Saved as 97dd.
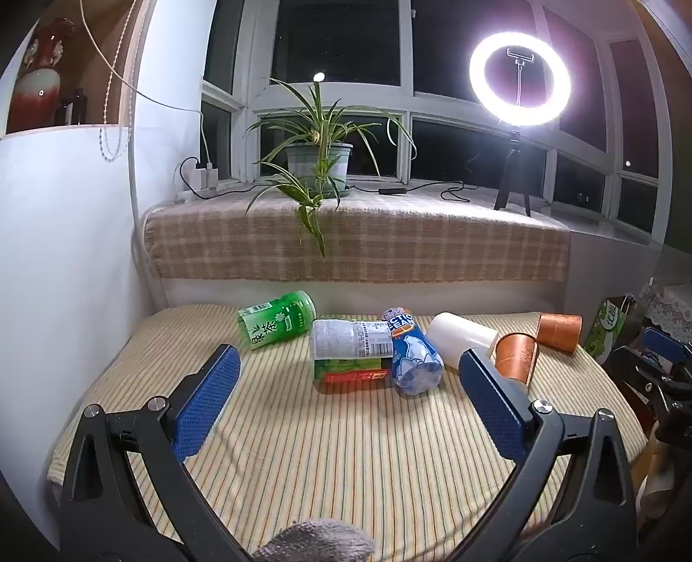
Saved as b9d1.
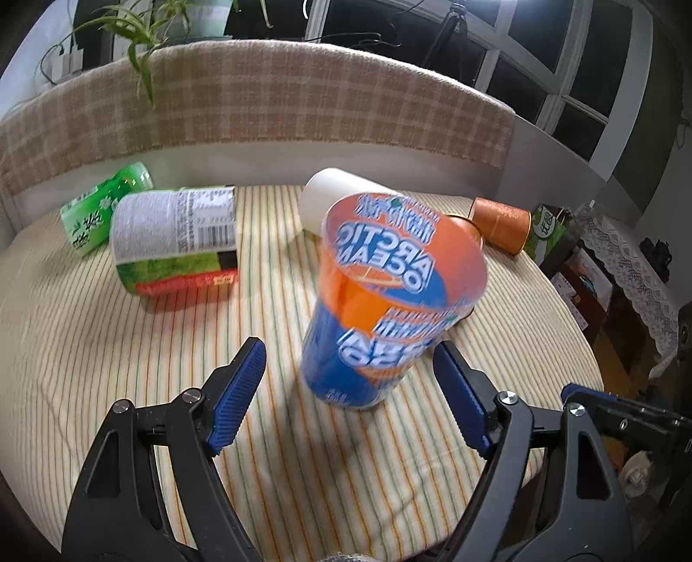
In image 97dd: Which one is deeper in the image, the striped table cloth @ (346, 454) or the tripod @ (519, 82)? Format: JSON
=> {"value": "tripod"}
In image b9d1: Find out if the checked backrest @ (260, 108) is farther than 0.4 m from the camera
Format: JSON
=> {"value": false}
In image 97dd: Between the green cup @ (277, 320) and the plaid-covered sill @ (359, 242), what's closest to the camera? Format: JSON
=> {"value": "green cup"}
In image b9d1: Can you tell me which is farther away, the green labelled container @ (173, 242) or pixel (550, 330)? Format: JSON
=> {"value": "pixel (550, 330)"}
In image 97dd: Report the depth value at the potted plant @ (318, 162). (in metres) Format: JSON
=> {"value_m": 0.386}
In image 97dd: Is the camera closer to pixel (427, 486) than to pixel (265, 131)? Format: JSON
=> {"value": true}
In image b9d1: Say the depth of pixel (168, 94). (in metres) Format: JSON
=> {"value_m": 0.204}
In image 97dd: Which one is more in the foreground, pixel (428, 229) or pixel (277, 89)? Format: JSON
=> {"value": "pixel (428, 229)"}
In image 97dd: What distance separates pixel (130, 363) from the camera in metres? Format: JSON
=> {"value_m": 0.306}
